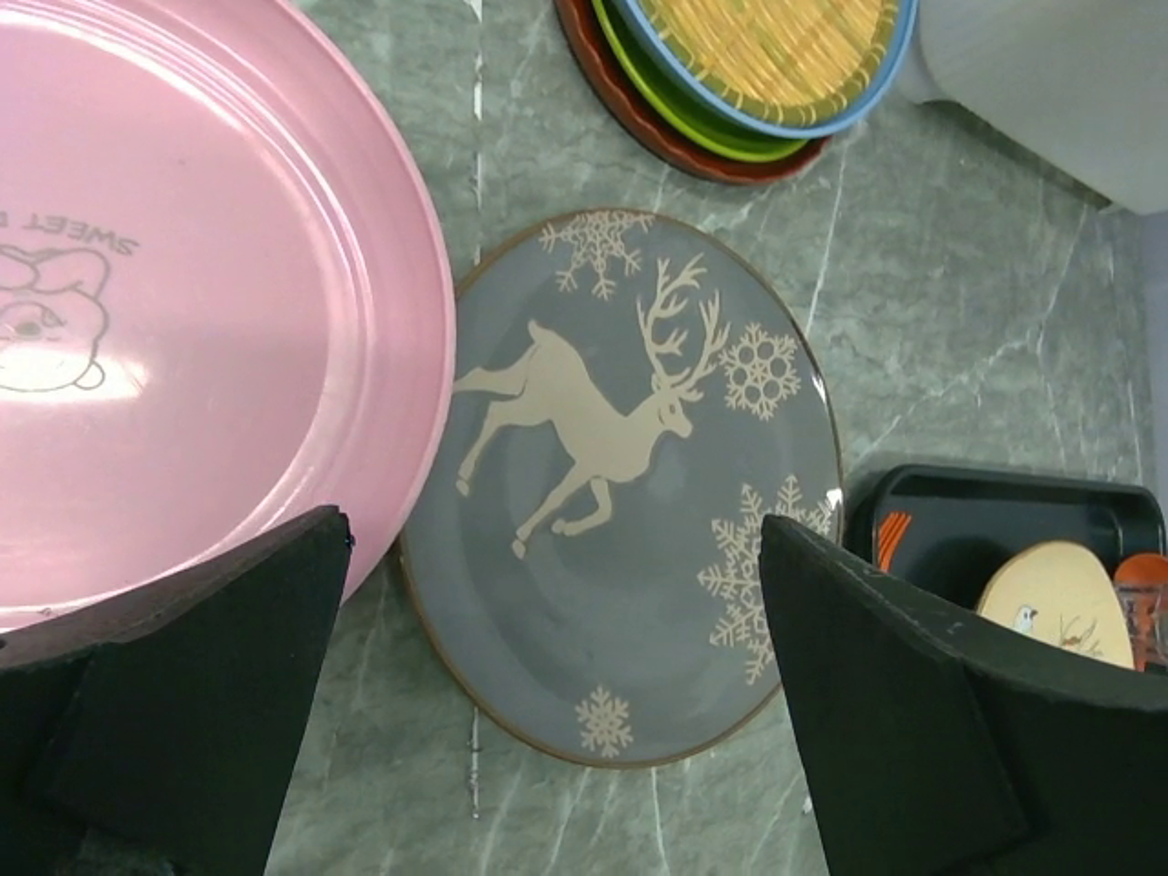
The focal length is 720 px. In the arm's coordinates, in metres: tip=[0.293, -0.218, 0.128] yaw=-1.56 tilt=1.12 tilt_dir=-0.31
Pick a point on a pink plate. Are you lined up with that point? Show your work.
Pink plate: at (229, 300)
Spot straight below the gripper: (401, 531)
Gap right in the picture ~ -0.056 m
Gap up in the picture ~ 0.062 m
Picture right, in the arm's axes = (cos(yaw), sin(yaw)) = (cos(-1.56), sin(-1.56)) = (0.011, -1.000)
Picture up, in the arm's axes = (-sin(yaw), cos(yaw)) = (1.000, 0.011)
Move = gap right * picture right + gap up * picture up = -0.056 * (0.011, -1.000) + 0.062 * (1.000, 0.011) = (0.061, 0.057) m
New position = tip + move = (0.293, -0.218) + (0.061, 0.057) = (0.354, -0.161) m
Length of the move = sqrt(0.061**2 + 0.057**2) = 0.083 m
Lined up (within 0.02 m)? 0.083 >= 0.02, so no
